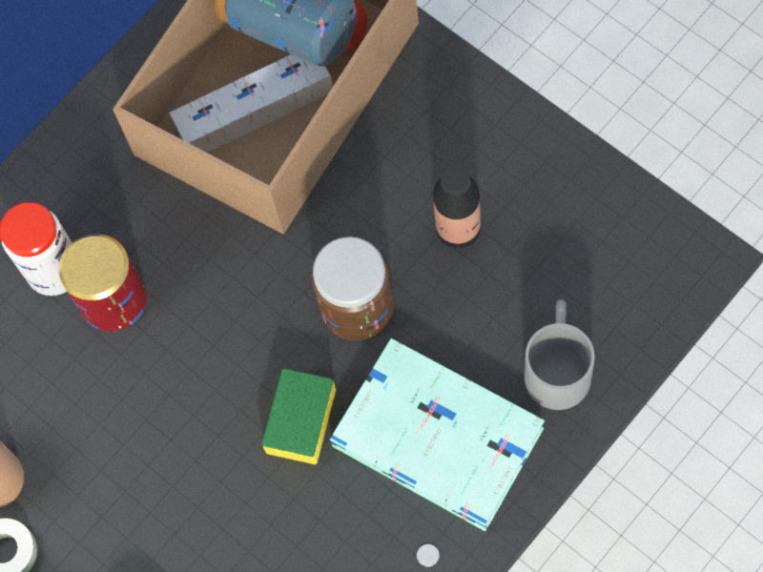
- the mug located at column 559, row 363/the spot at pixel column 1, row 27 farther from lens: spot at pixel column 1, row 27
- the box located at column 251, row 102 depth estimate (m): 2.01
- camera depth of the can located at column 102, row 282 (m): 1.87
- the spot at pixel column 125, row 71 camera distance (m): 2.08
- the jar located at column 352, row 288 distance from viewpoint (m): 1.85
